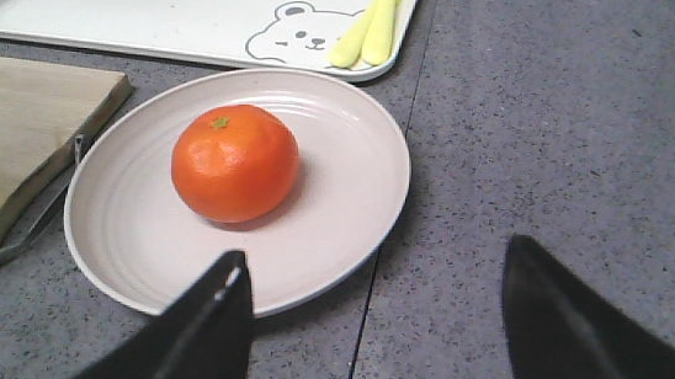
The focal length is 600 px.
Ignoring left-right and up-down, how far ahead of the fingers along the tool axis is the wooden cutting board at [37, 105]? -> 305 mm
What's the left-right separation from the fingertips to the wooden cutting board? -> 234 mm left
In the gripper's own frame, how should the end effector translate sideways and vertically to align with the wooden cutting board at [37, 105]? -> 234 mm left, 66 mm down
